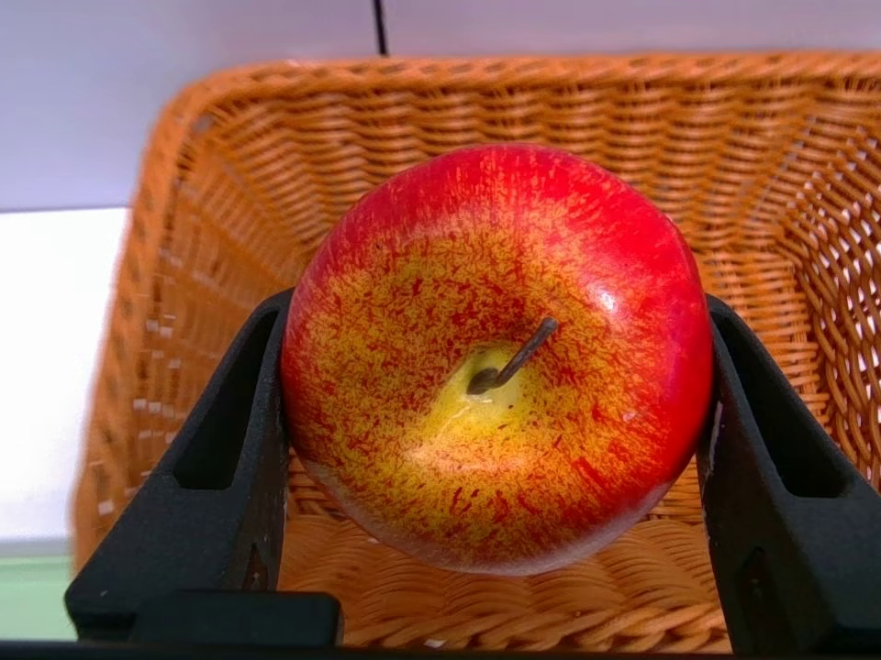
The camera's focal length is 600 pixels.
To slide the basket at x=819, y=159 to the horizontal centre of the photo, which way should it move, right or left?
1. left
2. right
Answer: 1
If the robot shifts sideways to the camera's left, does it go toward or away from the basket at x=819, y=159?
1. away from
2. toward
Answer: 1
